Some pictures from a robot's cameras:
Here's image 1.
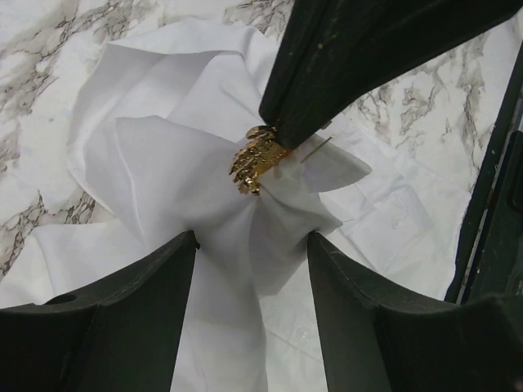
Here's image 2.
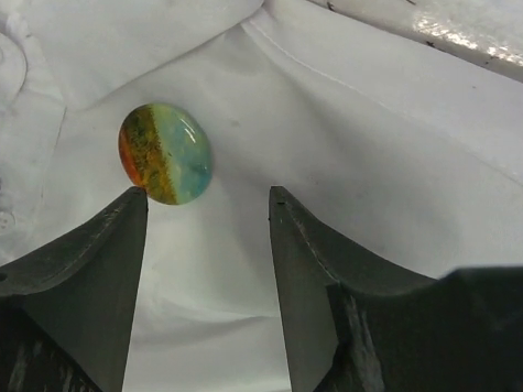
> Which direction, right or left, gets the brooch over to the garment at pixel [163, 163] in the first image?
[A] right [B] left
[B] left
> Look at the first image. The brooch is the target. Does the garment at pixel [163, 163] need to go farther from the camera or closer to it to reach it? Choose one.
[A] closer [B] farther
[A] closer
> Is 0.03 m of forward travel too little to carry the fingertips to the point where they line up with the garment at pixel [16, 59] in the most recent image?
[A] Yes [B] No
[A] Yes
